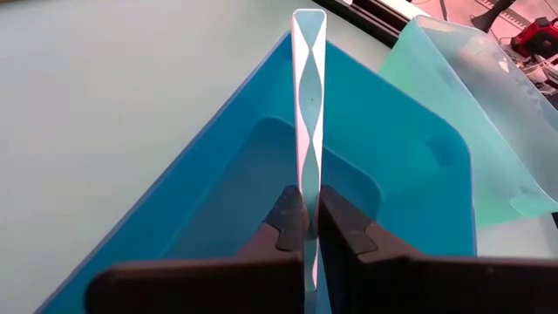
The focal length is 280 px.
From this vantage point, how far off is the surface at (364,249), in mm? 62
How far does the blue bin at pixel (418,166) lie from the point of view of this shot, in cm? 19.4
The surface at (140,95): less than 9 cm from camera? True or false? false
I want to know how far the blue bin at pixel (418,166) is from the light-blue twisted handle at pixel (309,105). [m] 0.134
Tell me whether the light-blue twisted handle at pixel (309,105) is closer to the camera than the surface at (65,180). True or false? true
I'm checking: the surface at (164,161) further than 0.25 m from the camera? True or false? false
